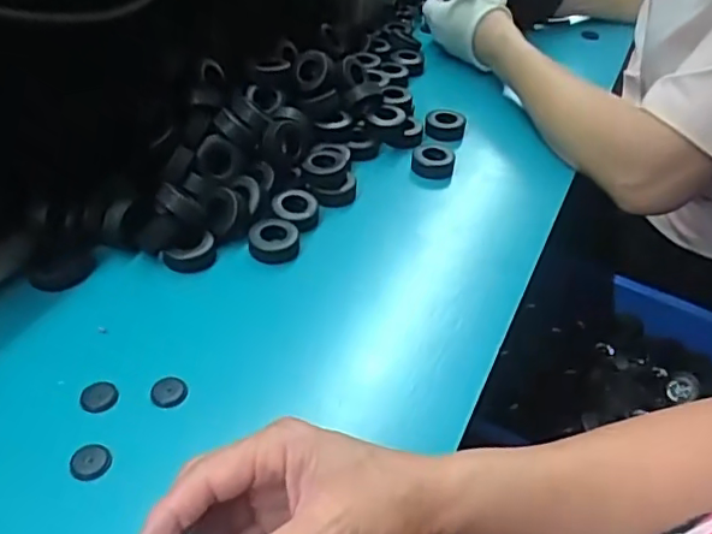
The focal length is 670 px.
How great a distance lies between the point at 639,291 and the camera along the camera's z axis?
0.828m

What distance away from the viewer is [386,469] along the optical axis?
30.2 centimetres

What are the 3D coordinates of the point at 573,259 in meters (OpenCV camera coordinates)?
(0.259, -0.009, 0.805)

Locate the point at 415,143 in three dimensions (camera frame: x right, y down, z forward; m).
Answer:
(0.059, -0.121, 0.663)

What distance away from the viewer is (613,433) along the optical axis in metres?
0.355

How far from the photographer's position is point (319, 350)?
45.3cm

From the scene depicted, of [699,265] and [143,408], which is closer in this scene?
[143,408]

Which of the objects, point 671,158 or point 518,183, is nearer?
point 671,158

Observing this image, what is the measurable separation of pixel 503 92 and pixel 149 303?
502 millimetres

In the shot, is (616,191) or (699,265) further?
(699,265)

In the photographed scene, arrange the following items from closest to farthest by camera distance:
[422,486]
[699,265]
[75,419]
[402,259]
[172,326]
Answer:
[422,486] < [75,419] < [172,326] < [402,259] < [699,265]

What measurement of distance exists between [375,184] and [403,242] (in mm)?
86

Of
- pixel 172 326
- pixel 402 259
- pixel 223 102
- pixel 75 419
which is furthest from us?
pixel 223 102

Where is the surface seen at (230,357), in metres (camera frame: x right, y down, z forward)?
(-0.082, 0.059, 0.441)

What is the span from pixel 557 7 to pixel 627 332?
47.4 cm

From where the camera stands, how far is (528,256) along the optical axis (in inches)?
20.92

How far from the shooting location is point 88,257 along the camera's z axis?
503mm

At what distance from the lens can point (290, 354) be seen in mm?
446

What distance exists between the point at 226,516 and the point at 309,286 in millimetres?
201

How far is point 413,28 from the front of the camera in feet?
2.994

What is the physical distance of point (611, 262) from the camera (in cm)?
82.1

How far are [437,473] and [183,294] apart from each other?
245 millimetres

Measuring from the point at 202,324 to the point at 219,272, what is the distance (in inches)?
2.16
